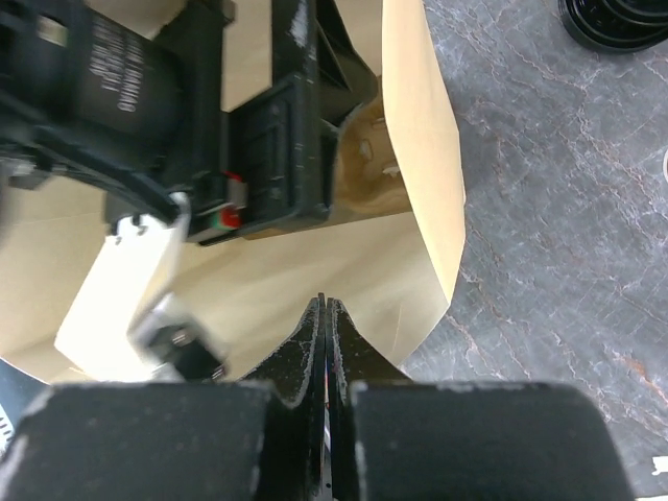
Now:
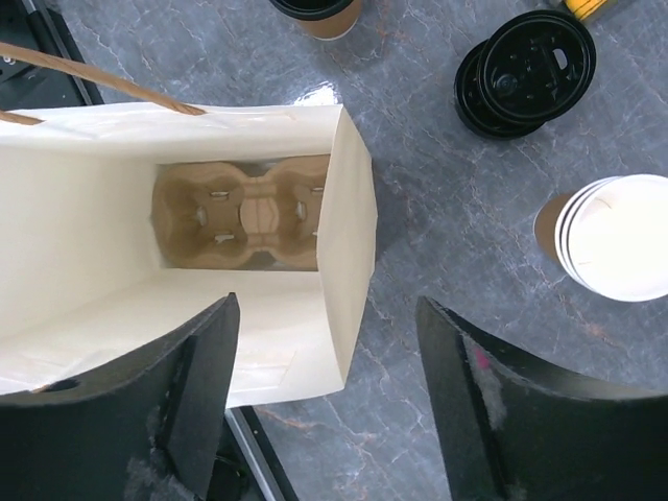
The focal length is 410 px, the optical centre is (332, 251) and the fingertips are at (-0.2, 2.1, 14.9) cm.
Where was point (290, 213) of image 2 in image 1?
[354, 154]
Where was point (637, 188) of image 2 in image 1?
out of view
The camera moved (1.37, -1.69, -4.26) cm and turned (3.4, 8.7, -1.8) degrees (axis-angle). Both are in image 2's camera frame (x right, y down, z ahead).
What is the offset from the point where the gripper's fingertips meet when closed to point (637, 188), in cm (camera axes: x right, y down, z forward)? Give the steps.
Same point in image 1: out of view, so can't triangulate
Depth by eye: about 27.5 cm
Right of the camera: about 20.8 cm
Down from the camera: about -4.3 cm
From the fingertips = (right, down, depth) - fingertips = (20.8, -4.3, 27.5) - (-0.2, 2.1, 14.9) = (21.0, -6.4, 12.6) cm
Would closing now pinch that exact spot? no
